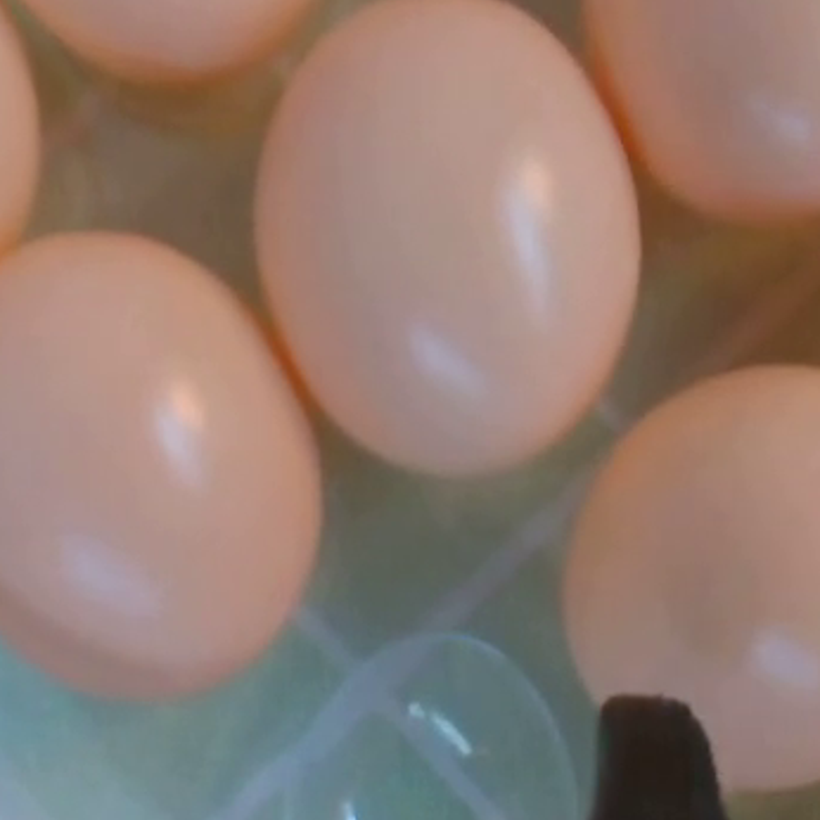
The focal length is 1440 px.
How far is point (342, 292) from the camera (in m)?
0.15
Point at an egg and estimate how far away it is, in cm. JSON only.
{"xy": [117, 458], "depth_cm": 15.3}
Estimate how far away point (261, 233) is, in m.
0.16
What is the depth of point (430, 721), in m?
0.20
